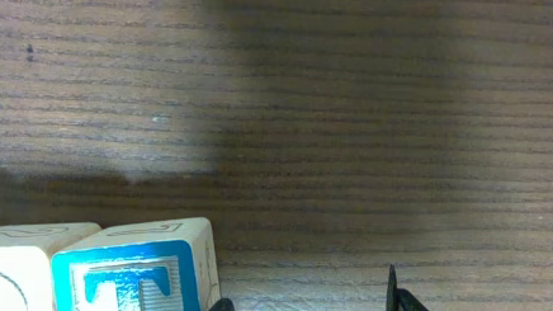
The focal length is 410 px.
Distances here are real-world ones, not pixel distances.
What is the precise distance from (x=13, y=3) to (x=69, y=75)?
2.4cm

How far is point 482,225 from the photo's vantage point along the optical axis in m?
0.119

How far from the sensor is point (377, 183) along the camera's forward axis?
0.119 m

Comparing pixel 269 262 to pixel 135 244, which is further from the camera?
pixel 269 262

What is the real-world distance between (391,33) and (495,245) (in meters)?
0.071

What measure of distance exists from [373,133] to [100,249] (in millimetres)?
77

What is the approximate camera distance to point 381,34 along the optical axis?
4.70 inches

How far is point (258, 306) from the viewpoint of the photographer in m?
0.119

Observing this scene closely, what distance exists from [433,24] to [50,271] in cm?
11.7

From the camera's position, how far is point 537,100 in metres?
0.120

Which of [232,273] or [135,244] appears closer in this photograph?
[135,244]

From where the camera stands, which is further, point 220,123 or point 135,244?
point 220,123

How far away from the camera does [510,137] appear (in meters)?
0.120

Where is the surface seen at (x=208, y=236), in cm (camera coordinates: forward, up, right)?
(11.2, -2.2, -1.8)

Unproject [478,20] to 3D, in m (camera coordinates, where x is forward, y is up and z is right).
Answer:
(0.120, 0.040, 0.060)

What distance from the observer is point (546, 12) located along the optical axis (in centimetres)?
12.0

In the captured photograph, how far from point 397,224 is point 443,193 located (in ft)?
0.054

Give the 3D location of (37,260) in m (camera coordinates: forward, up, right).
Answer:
(0.089, -0.022, -0.050)

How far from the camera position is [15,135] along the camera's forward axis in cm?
11.9

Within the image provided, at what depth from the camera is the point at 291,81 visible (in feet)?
0.391

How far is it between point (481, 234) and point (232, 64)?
8.9 centimetres
